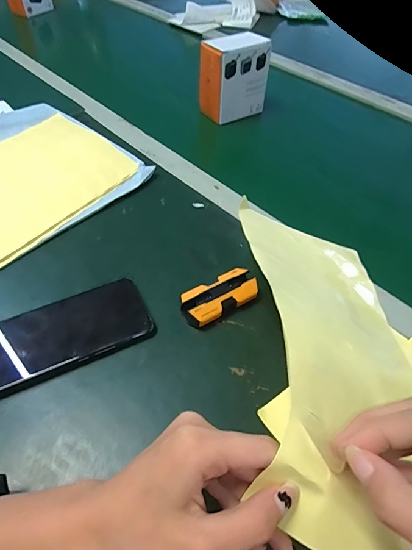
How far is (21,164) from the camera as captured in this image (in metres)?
0.48

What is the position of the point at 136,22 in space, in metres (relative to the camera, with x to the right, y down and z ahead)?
(-0.207, -0.753, 1.072)

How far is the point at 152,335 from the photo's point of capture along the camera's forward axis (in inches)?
13.36

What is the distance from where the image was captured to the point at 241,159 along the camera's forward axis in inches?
29.36

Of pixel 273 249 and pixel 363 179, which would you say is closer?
pixel 273 249

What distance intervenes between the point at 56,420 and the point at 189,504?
157 millimetres

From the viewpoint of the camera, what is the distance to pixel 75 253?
408 millimetres

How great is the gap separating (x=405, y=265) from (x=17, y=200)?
0.83 metres

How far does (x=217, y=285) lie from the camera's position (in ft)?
1.18

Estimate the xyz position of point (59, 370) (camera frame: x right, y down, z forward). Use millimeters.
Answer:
(-125, 81, 306)

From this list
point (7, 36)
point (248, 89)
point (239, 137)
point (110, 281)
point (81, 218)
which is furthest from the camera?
point (7, 36)

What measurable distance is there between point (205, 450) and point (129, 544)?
5.7 centimetres

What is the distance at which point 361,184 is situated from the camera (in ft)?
2.86

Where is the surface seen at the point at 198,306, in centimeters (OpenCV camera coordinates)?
(-0.7, 3.0, 33.9)

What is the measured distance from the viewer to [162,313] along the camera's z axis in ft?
1.16

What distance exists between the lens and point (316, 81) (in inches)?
29.81

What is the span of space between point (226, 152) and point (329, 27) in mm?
667

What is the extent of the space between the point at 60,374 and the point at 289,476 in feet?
0.69

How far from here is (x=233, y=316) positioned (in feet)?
1.17

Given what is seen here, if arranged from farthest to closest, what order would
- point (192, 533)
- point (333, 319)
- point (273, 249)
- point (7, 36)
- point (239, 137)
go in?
point (7, 36)
point (239, 137)
point (273, 249)
point (333, 319)
point (192, 533)

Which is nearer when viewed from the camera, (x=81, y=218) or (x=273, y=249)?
(x=273, y=249)

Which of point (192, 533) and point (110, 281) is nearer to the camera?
point (192, 533)

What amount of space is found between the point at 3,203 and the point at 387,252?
32.37 inches
